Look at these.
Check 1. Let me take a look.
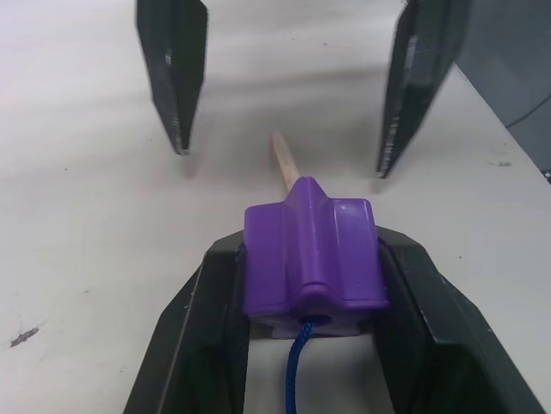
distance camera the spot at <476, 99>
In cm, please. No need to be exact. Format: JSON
{"answer_cm": 14}
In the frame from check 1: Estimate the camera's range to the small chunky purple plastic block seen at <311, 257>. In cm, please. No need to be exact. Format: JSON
{"answer_cm": 7}
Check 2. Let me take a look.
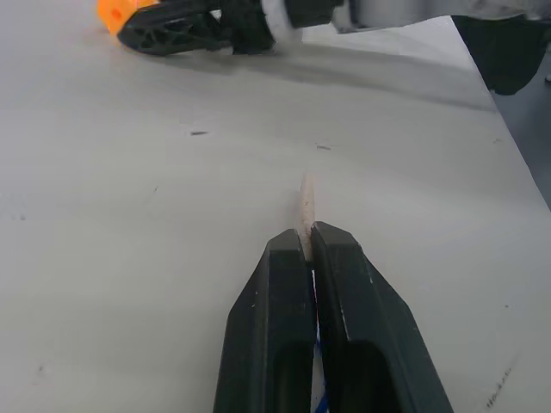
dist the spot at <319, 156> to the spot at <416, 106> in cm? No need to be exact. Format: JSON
{"answer_cm": 9}
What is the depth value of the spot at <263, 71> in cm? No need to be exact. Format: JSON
{"answer_cm": 23}
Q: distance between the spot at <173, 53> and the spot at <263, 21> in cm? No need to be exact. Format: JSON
{"answer_cm": 8}
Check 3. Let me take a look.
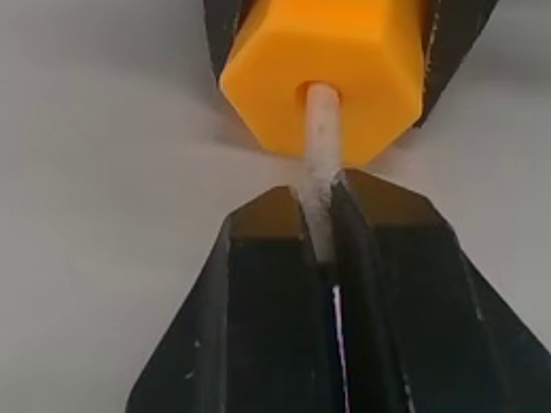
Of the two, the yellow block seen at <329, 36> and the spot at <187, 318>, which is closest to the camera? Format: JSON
{"answer": "spot at <187, 318>"}
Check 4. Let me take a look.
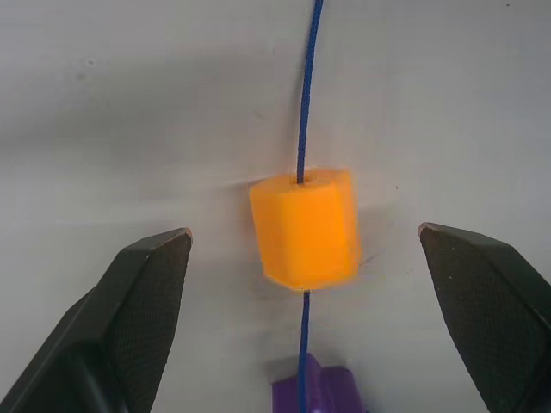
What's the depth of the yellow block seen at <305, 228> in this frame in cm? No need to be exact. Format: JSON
{"answer_cm": 10}
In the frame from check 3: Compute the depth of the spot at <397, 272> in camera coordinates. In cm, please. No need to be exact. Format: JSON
{"answer_cm": 7}
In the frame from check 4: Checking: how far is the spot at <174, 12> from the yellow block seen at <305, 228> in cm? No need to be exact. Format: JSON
{"answer_cm": 8}
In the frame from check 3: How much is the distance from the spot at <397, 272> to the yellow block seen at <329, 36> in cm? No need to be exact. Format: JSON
{"answer_cm": 6}
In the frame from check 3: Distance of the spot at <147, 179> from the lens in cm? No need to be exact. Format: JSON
{"answer_cm": 14}
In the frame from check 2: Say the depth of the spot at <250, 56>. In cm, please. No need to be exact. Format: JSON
{"answer_cm": 24}
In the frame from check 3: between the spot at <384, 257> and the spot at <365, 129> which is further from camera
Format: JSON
{"answer": "spot at <365, 129>"}
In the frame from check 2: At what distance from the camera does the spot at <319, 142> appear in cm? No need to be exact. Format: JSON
{"answer_cm": 18}
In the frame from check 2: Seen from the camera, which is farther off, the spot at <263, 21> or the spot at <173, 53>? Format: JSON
{"answer": "spot at <173, 53>"}
